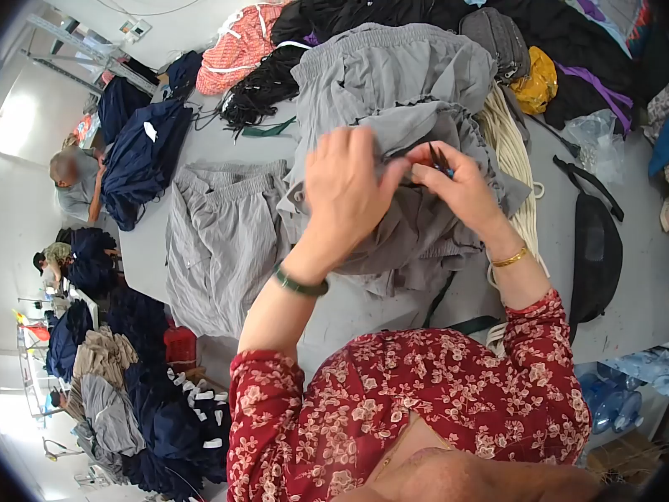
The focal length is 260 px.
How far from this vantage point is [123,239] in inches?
34.88

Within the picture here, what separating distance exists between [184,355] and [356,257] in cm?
168.3

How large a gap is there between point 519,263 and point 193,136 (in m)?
1.051

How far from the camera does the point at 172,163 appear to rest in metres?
0.779

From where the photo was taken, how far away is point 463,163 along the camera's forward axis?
0.240 m

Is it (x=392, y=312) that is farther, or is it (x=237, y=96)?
(x=237, y=96)

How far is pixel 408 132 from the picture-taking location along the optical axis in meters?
0.256

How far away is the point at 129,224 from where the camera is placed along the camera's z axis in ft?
2.766

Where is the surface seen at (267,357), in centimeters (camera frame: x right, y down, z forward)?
(-7.9, 12.5, 27.8)

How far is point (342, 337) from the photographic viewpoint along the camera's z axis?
53.6cm

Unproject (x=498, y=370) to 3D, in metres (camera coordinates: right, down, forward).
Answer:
(0.179, 0.132, 0.217)

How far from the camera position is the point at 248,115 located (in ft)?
2.247

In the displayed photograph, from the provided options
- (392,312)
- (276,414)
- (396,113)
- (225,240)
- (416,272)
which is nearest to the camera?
(276,414)

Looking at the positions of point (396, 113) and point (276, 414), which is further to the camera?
point (396, 113)

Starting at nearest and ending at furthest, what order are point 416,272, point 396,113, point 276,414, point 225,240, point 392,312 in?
1. point 276,414
2. point 396,113
3. point 416,272
4. point 392,312
5. point 225,240

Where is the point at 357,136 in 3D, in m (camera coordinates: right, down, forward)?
(0.022, -0.110, 0.230)

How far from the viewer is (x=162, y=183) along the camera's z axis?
767 millimetres

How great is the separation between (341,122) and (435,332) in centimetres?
34.7

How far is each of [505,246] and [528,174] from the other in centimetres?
30.0

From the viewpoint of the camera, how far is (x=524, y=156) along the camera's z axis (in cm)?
41.0

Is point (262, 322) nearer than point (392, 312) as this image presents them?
Yes

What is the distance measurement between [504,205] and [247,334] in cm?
49.7

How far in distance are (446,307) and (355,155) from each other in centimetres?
37.5
